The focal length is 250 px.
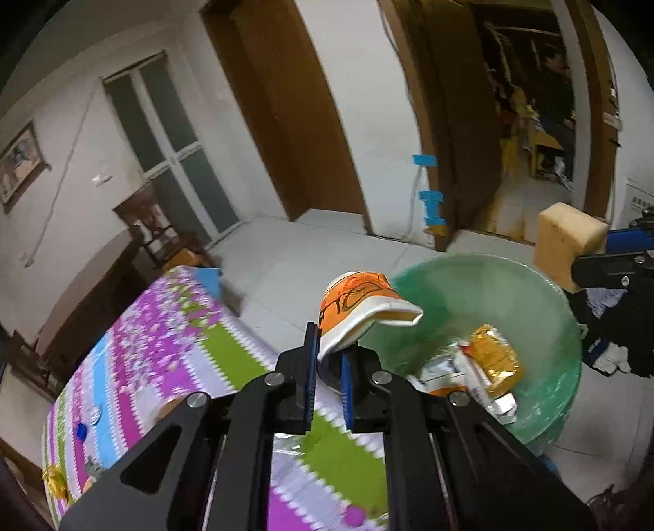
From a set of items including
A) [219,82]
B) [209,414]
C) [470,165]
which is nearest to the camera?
[209,414]

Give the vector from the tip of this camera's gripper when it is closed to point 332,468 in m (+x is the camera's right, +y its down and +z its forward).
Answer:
(0.003, 0.111, 0.012)

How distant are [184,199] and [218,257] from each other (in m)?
0.662

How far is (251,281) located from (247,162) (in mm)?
1094

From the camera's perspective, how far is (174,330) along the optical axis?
1.101ft

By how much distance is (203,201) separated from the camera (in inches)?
84.55

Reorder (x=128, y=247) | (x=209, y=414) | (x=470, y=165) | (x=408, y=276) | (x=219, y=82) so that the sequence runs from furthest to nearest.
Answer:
(x=219, y=82) > (x=470, y=165) > (x=128, y=247) > (x=408, y=276) > (x=209, y=414)

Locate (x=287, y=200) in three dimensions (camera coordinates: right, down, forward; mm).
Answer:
(-361, -601, 2076)

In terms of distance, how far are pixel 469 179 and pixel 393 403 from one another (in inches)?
63.17

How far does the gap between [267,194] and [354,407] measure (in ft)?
7.422

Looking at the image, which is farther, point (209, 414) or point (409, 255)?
point (409, 255)

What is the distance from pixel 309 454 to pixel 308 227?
6.262ft

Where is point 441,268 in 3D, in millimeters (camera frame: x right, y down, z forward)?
(141, -2, 294)

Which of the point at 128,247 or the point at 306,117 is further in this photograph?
the point at 306,117

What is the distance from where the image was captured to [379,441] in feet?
0.492

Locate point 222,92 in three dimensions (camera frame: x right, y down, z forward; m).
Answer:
(-0.864, -1.442, 1.519)

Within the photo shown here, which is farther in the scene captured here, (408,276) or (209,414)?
(408,276)

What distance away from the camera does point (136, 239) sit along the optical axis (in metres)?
1.080

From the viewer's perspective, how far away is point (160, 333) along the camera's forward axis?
1.124 ft

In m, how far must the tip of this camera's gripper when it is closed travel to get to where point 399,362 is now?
0.233

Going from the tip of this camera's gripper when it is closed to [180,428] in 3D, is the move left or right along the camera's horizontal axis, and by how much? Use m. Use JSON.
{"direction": "left", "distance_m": 0.043}

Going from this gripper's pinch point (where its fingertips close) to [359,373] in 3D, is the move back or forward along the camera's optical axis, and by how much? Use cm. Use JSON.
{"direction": "back", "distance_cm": 4.4}

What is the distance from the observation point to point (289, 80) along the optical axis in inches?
52.59

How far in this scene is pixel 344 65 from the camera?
90.8 cm

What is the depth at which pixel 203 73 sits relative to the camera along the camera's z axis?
1460mm

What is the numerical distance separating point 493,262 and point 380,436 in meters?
0.238

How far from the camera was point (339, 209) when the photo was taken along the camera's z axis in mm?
2009
